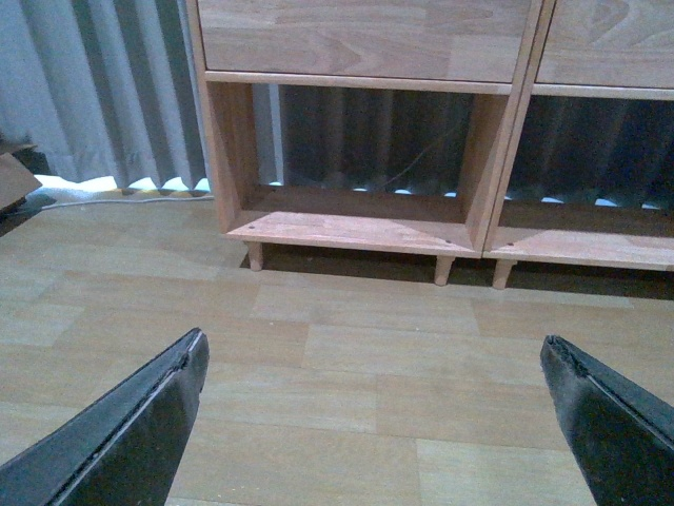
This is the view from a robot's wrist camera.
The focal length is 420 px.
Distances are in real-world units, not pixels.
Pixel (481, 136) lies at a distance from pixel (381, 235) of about 30.8cm.
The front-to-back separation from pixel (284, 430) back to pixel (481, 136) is 22.5cm.
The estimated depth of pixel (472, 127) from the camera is 98.3cm.
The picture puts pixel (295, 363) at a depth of 81.2cm.
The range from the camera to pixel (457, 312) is 95.1cm.
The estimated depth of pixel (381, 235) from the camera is 98.0cm.
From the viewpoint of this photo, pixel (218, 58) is 76.0cm away.
